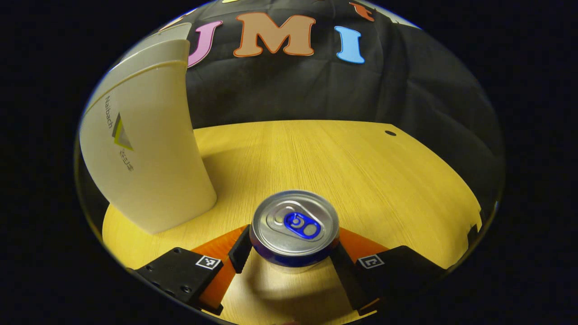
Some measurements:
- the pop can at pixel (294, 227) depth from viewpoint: 8.9 centimetres.
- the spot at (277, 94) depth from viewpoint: 53.1 centimetres.
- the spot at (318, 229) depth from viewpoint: 8.8 centimetres.
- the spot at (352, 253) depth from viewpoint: 8.1 centimetres.
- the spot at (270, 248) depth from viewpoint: 8.0 centimetres.
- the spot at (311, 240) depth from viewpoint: 8.4 centimetres.
